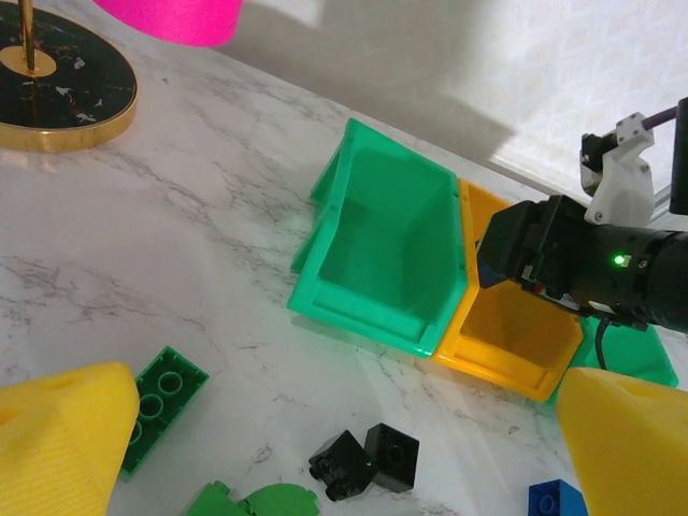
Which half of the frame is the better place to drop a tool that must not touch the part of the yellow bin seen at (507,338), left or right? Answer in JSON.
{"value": "left"}
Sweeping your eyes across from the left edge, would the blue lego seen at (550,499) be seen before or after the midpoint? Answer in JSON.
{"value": "after"}
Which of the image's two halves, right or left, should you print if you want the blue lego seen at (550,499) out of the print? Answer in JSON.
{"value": "left"}
